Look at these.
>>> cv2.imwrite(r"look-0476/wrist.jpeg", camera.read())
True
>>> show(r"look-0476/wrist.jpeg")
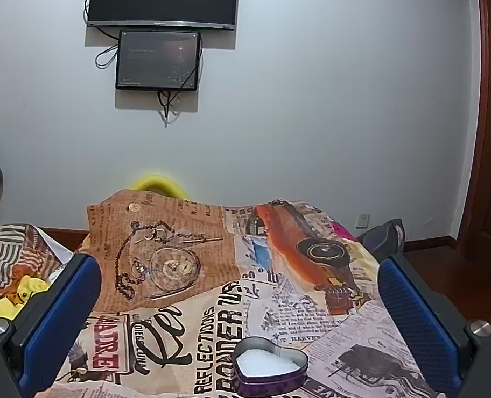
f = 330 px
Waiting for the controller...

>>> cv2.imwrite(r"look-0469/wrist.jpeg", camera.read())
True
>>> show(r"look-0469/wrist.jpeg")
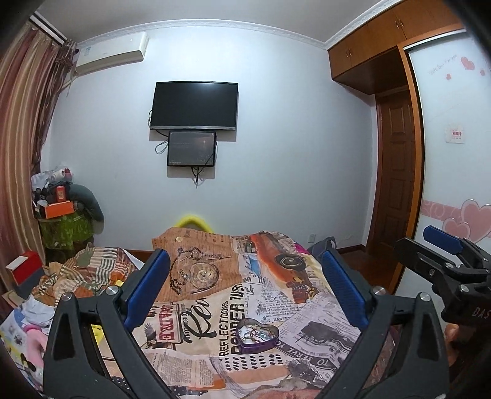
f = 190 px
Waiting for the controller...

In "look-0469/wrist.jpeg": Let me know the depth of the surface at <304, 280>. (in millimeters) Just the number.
745

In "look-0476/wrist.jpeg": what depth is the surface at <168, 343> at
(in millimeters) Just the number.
477

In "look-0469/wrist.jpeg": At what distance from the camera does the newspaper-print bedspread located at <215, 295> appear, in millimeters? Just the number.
551

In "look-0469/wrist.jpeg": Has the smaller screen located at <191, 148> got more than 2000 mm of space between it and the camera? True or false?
false

